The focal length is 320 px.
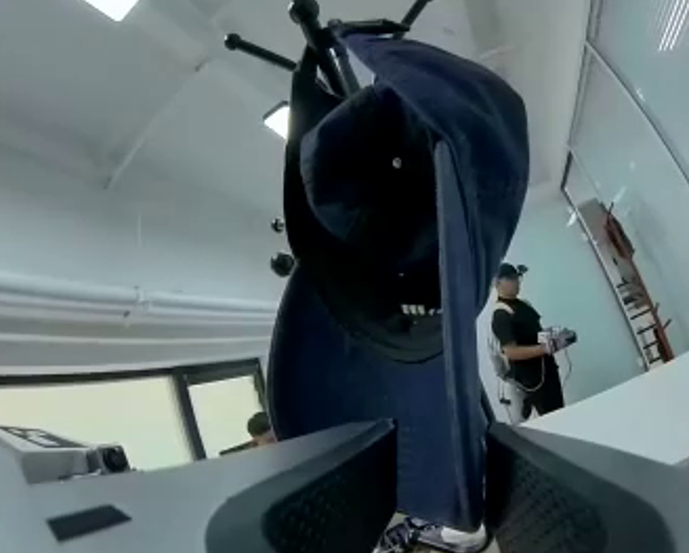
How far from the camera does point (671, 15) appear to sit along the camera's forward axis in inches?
18.89

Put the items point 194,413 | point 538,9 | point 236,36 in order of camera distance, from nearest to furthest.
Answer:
1. point 236,36
2. point 538,9
3. point 194,413

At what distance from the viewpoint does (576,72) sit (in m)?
1.225

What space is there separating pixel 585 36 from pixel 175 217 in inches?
127.18

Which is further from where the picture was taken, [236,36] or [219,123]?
[219,123]

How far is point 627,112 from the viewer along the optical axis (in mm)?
982

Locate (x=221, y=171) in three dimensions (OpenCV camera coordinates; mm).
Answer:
(-1120, -912, 2827)

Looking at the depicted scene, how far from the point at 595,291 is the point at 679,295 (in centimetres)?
135.3

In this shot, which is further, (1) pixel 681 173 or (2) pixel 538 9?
(2) pixel 538 9

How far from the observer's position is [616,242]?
140.3cm

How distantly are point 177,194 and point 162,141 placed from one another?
64.3cm

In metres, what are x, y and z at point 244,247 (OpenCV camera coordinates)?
(-1.049, -0.301, 3.421)

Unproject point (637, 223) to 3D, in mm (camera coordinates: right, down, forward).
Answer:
(1659, -316, 1304)

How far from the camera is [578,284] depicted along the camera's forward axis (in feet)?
8.010

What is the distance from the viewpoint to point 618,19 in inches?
29.07

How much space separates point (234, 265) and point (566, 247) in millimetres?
3290

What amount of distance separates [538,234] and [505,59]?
1713 mm

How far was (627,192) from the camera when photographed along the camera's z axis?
129.2cm

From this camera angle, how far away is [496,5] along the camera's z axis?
1.697 meters

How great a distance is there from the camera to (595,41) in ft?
3.144

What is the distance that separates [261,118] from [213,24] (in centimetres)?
84.4

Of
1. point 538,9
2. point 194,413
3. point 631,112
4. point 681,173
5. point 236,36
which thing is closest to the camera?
point 236,36

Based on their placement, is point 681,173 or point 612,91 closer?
point 681,173
